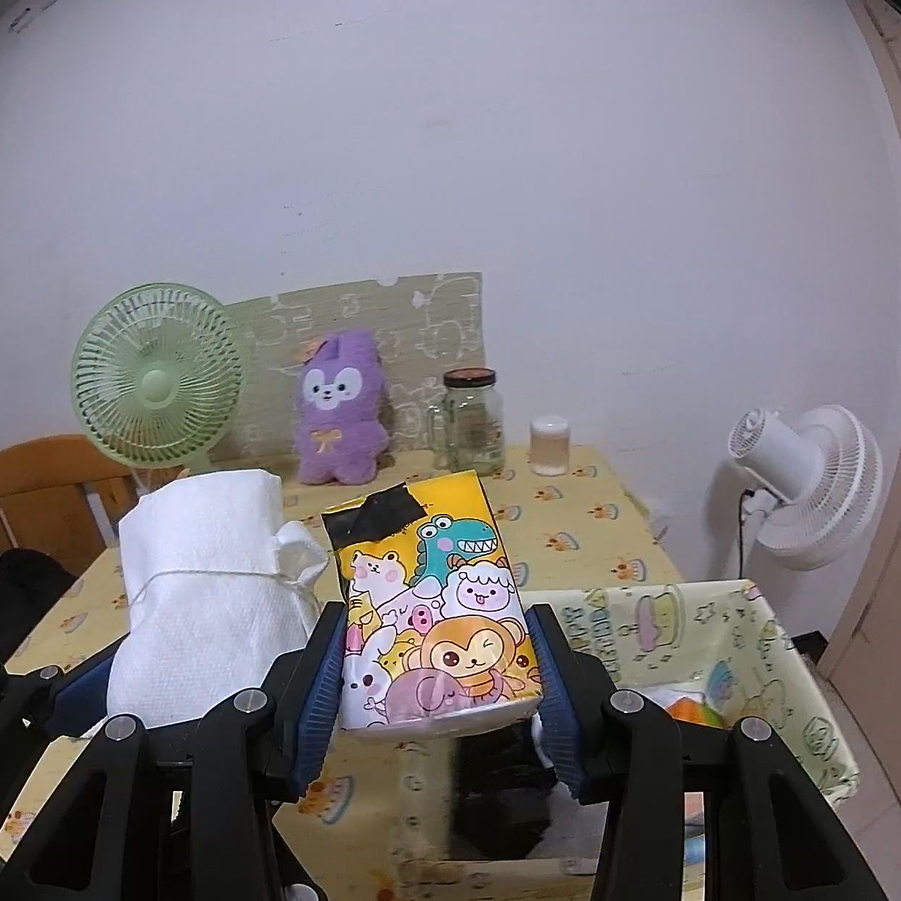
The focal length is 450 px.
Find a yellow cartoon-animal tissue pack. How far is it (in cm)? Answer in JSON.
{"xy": [439, 653], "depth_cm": 10.2}
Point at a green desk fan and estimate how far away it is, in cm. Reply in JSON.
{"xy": [159, 373], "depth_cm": 39.8}
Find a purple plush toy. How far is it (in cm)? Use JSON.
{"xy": [341, 436], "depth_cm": 60.5}
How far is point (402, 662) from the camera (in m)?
0.101
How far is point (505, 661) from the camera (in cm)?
10.0
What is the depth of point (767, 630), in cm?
19.2
